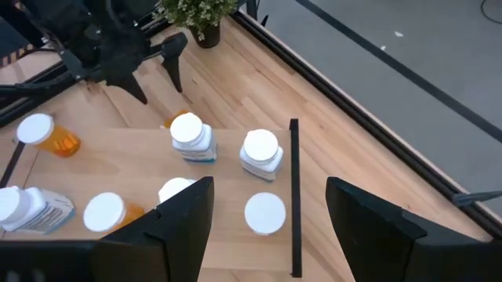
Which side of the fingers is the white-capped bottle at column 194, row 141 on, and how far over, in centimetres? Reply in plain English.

Measured left/right from the fingertips, the white-capped bottle at column 194, row 141 sits 7.6cm left.

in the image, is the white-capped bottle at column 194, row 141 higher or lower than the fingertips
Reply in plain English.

In the image, the white-capped bottle at column 194, row 141 appears higher than the fingertips.

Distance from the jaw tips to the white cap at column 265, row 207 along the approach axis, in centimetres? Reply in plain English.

In the pointing direction, the distance still to close between the jaws and the white cap at column 265, row 207 is 14.2cm.

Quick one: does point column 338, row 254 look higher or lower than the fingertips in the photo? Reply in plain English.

In the photo, point column 338, row 254 appears lower than the fingertips.

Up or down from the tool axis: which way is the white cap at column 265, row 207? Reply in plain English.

In gripper coordinates, the vertical direction toward the white cap at column 265, row 207 is down.

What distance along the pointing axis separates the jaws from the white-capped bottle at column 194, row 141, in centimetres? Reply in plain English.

Looking down the gripper's axis, the fingertips are behind the white-capped bottle at column 194, row 141 by 19.0cm.

